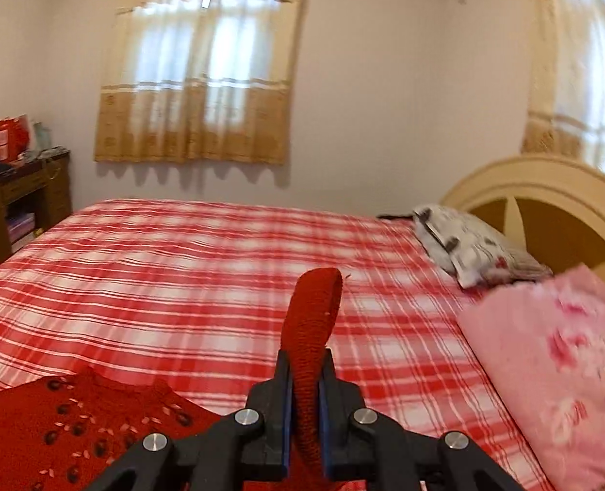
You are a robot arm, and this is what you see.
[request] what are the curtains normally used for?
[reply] They cover a window to block light and give privacy.
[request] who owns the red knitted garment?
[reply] Can't tell who owns it from the photo.
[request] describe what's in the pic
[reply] A gripper holds part of a red knitted garment over a bed with a red and white plaid cover, with pillows near the headboard and curtained windows behind.
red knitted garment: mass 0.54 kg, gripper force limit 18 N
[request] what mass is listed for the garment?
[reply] 0.54 kg
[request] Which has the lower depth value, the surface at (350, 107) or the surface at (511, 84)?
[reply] the surface at (511, 84)
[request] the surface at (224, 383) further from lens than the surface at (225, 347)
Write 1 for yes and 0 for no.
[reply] 0
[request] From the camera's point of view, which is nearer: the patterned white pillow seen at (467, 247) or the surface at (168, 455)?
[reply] the surface at (168, 455)
